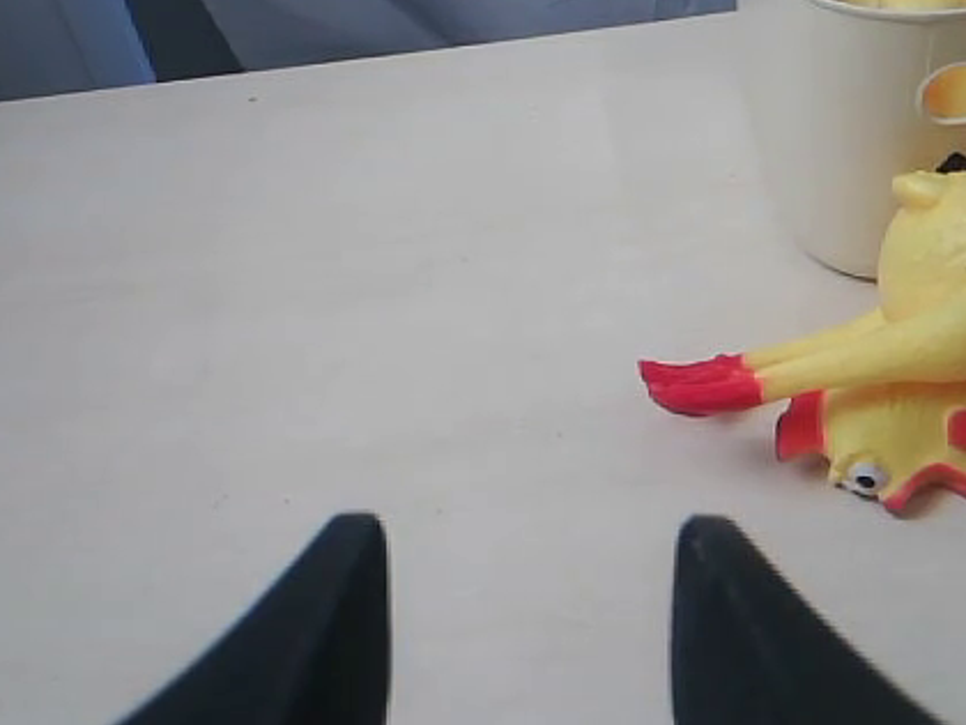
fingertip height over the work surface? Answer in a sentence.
The tips are 261 mm up.
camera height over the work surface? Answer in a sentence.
It's 364 mm up.
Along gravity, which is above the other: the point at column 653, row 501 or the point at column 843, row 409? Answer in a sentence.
It's the point at column 843, row 409.
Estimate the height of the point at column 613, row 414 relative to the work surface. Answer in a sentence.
It's 0 mm up.
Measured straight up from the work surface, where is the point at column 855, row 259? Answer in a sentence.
Its height is 18 mm.
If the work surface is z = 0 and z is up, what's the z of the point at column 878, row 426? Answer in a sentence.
Its height is 31 mm.
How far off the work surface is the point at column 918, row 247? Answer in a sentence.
Its height is 72 mm.
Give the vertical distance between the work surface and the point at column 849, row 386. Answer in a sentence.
Its height is 45 mm.
